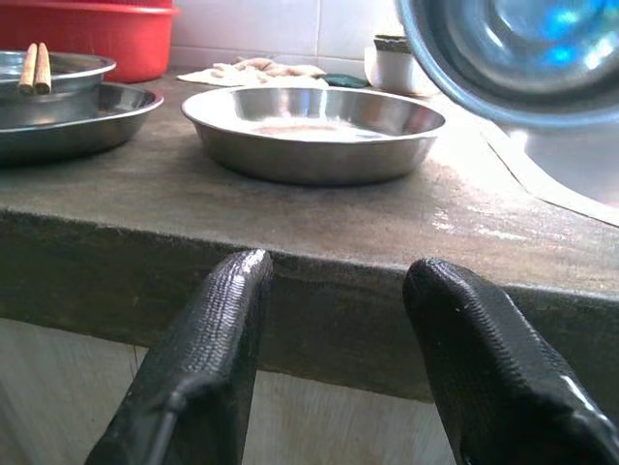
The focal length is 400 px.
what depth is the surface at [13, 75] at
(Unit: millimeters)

About 299 mm.

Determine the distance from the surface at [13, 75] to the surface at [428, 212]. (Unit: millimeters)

Close to 324 mm.

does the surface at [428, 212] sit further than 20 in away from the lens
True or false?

false

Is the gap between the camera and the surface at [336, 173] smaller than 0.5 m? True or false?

true

